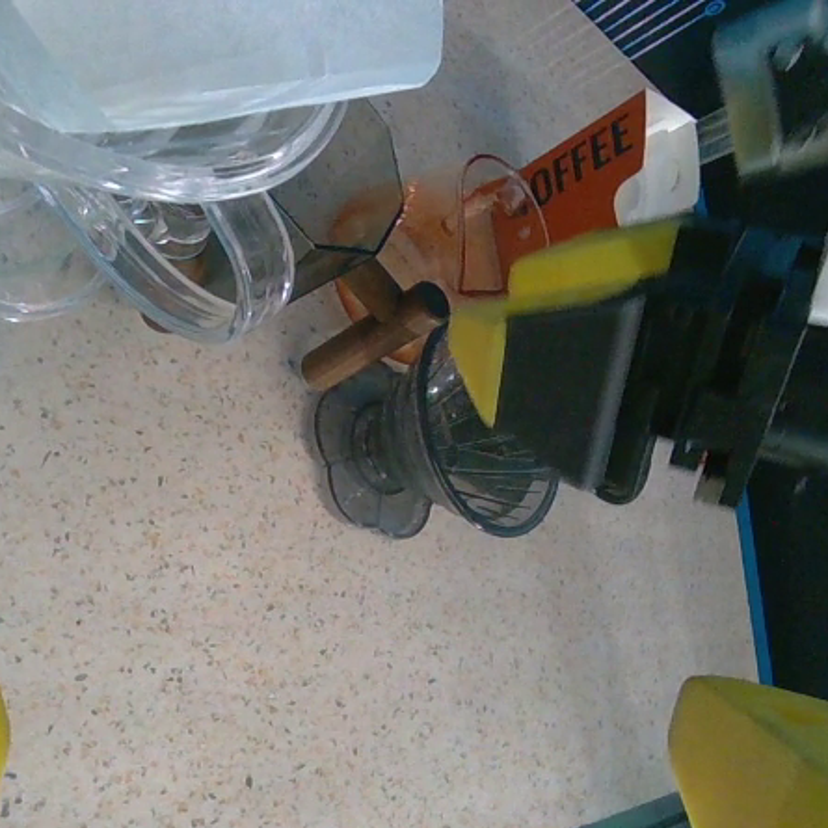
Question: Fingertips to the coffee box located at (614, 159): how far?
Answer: Approx. 17.3 in

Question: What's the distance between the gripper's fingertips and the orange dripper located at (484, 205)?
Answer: Approx. 14.3 in

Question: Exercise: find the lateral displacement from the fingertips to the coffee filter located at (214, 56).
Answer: Left: 0.7 in

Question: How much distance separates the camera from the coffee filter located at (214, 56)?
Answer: Approx. 3.9 in

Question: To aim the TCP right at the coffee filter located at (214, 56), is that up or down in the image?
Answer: Up

